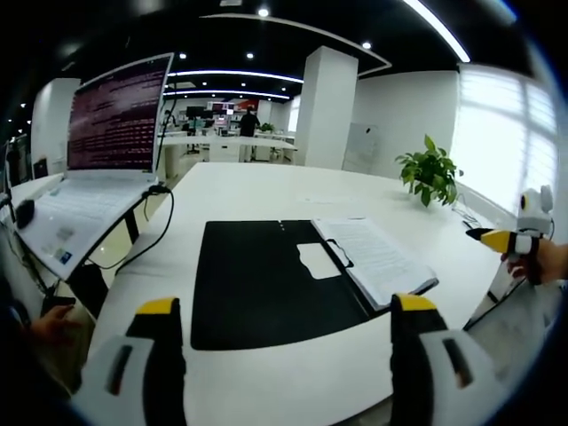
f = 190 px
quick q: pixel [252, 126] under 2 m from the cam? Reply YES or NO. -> NO
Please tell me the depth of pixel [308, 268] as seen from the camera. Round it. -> 0.3 m
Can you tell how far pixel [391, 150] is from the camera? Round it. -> 2.7 m
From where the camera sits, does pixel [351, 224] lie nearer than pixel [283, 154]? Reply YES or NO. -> YES
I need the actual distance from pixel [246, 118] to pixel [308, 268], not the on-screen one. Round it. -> 4.5 m
